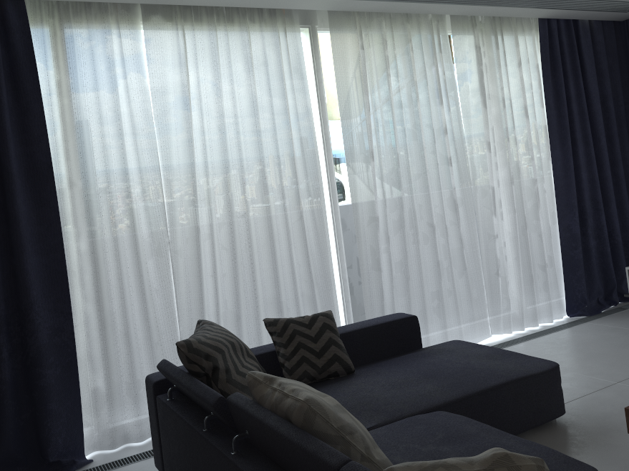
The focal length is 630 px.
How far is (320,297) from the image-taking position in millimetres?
4359

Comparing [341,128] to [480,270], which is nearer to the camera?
[341,128]

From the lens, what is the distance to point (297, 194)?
4.20 metres

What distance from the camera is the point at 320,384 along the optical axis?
3357 millimetres

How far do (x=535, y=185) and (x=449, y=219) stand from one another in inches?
36.1

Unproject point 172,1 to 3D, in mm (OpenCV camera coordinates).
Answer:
(-844, -1394, 3651)

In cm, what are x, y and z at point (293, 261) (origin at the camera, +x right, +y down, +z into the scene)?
(-14, 17, 423)

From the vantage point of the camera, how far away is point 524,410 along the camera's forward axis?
3172 millimetres

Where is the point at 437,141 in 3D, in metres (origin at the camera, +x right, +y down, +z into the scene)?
(0.94, -0.72, 4.79)

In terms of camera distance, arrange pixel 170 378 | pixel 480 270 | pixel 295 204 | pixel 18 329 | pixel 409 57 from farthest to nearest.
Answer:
pixel 480 270 → pixel 409 57 → pixel 295 204 → pixel 18 329 → pixel 170 378

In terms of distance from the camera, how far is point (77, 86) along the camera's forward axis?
354cm

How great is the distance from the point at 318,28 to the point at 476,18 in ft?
4.62

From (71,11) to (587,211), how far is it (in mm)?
4387

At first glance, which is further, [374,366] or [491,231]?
[491,231]

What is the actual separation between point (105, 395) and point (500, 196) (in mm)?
3239

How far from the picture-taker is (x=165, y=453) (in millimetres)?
3082

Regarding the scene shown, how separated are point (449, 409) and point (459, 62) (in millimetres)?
2929

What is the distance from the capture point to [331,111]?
4.57 meters

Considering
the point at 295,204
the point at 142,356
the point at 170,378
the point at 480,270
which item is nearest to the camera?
the point at 170,378

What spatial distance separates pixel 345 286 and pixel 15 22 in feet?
8.73

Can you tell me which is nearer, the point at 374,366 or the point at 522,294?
the point at 374,366

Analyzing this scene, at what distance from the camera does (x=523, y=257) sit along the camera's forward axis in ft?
17.1

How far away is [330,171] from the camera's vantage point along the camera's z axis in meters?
4.46
